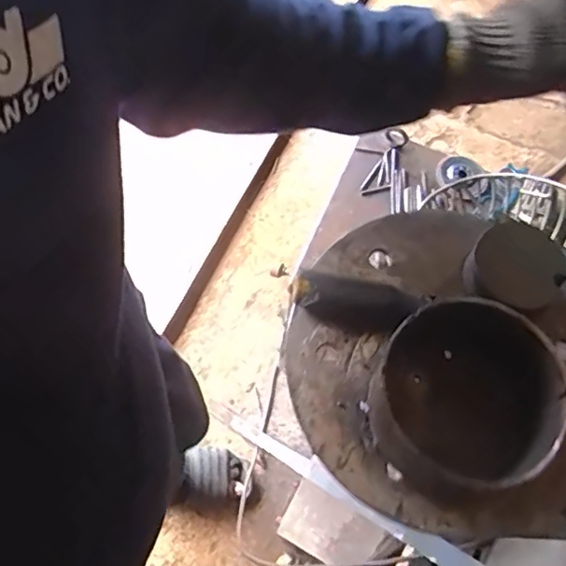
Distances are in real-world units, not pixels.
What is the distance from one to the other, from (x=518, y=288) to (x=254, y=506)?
0.922 metres

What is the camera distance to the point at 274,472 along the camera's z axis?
121.8 cm

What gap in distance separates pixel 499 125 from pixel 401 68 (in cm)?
133.0

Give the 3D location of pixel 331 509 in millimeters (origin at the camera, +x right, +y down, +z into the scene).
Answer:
(89, 407, 1065)

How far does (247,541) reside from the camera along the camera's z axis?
116.3 centimetres

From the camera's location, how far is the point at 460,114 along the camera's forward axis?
1551 millimetres

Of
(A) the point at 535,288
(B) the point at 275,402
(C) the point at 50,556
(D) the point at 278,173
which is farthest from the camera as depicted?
(D) the point at 278,173

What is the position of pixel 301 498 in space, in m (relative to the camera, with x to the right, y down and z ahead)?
(0.036, 0.402, 1.108)

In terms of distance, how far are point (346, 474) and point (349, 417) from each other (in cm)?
3.7

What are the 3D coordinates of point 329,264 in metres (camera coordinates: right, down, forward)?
(0.038, -0.015, 0.467)

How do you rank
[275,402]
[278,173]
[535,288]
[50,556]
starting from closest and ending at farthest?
[50,556], [535,288], [275,402], [278,173]

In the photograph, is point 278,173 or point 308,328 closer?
point 308,328

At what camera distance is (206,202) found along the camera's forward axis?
1485 mm

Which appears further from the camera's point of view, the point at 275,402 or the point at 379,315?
the point at 275,402

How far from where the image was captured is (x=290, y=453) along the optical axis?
1027 mm

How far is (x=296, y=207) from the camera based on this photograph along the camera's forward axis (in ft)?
4.760

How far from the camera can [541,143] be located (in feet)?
5.173

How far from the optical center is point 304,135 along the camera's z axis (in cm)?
152.9

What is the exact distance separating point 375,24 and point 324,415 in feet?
0.897

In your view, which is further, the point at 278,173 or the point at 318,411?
the point at 278,173

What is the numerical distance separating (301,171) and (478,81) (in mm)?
1122

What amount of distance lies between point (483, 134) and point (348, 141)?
42.1 centimetres

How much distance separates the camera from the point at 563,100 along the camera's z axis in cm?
150.6
